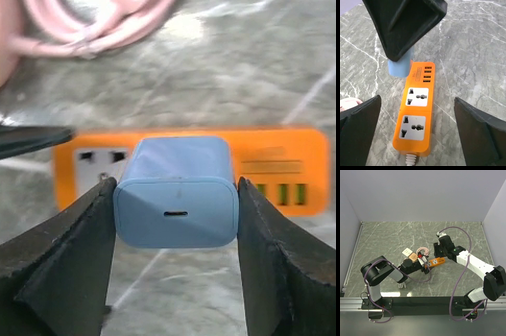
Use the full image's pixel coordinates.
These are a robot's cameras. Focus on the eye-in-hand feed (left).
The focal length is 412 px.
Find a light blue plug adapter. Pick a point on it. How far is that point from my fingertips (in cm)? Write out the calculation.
Where the fingertips would meet: at (175, 190), depth ≈ 14.9 cm
Light blue plug adapter: at (178, 194), depth ≈ 13.7 cm
Forward = object depth − fingertip depth = 13.7 − 14.9 = -1.2 cm
Right of the fingertips ≈ 0.1 cm
Down from the fingertips ≈ 0.0 cm
Straight-line distance = √(forward² + right² + down²) = √((-1.2)² + 0.1² + 0.0²) = 1.2 cm
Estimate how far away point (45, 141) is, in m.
0.167
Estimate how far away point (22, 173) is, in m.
0.280
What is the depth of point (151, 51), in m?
0.258
